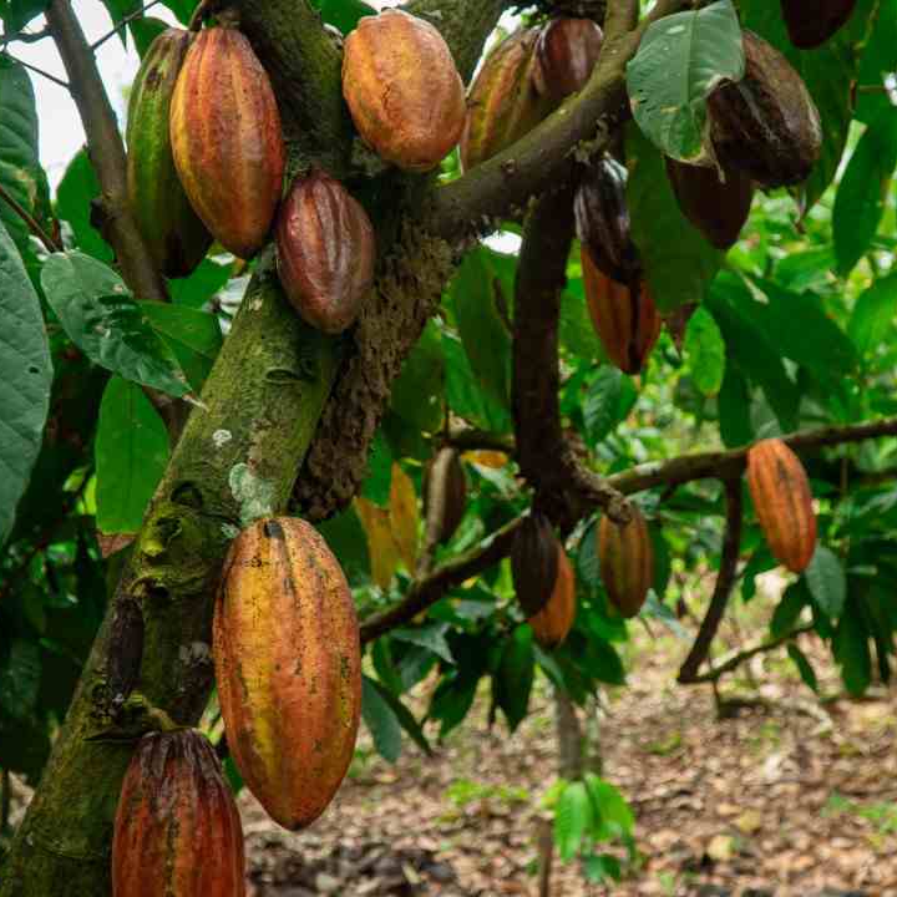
Input: Need the closer of the ripe cacao pod seen at (x=288, y=668) and point (x=212, y=105) to the camera.
Output: The ripe cacao pod seen at (x=288, y=668) is closest.
Input: Could you estimate how far point (x=319, y=771) is from the camera? In inches, please.
Output: Around 36.0 inches.
Input: How far from the camera would you say point (x=516, y=181) is? In inches, please.
Output: About 44.5 inches.
